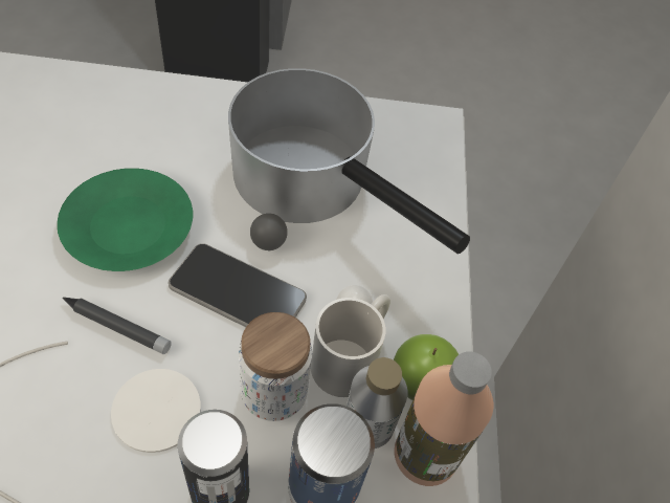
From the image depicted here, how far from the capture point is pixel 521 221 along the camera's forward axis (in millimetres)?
1939

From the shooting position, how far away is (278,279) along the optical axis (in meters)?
0.774

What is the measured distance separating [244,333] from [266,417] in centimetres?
10.4

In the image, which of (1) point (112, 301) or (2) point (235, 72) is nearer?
(1) point (112, 301)

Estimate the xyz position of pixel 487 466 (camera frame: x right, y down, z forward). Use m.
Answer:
(0.333, 0.470, 1.517)

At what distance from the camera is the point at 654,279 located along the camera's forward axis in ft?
3.012

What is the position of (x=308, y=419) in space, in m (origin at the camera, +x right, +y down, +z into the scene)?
(-0.022, 0.136, 0.561)

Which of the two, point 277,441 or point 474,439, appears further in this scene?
point 277,441

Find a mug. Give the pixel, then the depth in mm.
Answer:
(348,337), 735 mm

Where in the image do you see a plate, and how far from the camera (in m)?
(125, 219), 0.809 m

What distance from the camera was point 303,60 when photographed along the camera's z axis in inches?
89.16

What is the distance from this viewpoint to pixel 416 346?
0.679 metres

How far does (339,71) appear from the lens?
88.45 inches

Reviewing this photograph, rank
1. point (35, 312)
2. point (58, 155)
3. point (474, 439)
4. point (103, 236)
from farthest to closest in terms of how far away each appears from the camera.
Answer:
point (58, 155) → point (103, 236) → point (35, 312) → point (474, 439)

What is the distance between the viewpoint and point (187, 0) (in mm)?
1854

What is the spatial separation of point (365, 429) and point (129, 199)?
1.414 feet

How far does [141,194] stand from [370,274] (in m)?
0.289

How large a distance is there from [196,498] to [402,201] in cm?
34.8

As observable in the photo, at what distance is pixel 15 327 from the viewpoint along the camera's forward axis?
72.1 cm

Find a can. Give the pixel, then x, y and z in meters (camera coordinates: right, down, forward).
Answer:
(215, 458), at (-0.090, 0.156, 0.524)
